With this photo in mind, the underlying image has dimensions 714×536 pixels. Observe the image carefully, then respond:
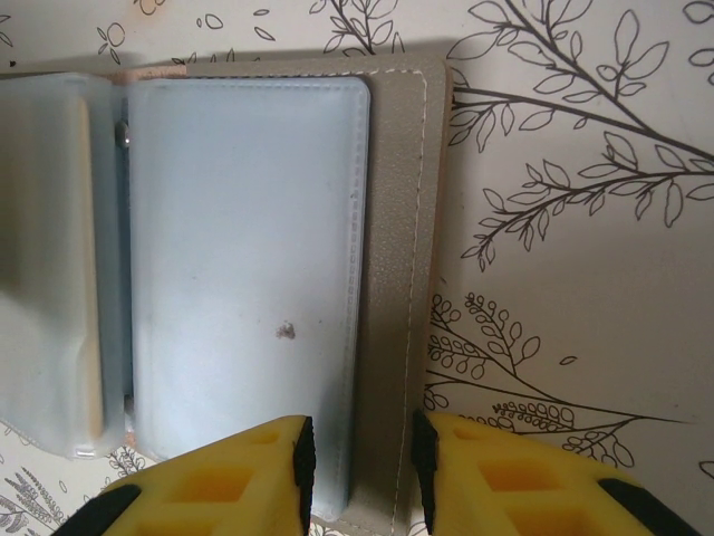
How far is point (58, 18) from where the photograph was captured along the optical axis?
11.5 cm

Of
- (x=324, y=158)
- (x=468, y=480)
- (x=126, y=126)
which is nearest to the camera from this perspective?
(x=468, y=480)

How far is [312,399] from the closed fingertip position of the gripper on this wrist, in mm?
14

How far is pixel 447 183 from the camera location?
84 mm

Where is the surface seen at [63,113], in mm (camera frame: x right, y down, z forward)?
(-72, -38, 105)

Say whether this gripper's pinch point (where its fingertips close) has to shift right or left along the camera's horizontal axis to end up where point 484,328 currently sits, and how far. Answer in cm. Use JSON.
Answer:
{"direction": "right", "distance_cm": 2.3}

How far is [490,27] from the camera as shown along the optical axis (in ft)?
0.252

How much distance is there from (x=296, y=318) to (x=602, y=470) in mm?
61

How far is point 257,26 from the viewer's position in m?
0.094

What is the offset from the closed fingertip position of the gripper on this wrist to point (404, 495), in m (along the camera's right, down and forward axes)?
(0.008, 0.013, 0.000)

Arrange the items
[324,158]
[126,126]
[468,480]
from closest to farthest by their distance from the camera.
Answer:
[468,480] < [324,158] < [126,126]

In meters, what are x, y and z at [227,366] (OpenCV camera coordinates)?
(-0.031, 0.023, 0.101)

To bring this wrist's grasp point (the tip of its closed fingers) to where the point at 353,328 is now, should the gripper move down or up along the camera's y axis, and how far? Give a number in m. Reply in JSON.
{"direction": "up", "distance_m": 0.023}

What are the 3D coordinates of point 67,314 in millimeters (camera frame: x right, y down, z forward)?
(-77, 12, 114)

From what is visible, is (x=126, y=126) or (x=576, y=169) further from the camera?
(x=126, y=126)

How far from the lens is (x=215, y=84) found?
0.091 metres

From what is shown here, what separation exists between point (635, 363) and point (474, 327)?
0.028m

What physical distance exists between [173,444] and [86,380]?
29 millimetres

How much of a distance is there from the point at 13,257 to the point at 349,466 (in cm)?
10.8

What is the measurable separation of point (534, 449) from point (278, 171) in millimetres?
70

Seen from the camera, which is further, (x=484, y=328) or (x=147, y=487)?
(x=484, y=328)

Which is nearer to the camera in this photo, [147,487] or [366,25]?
[147,487]

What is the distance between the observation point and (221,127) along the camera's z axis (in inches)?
3.63

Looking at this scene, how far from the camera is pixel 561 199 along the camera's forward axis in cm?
7.7

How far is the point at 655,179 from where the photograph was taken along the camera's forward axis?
2.79 inches

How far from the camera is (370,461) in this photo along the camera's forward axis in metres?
0.094
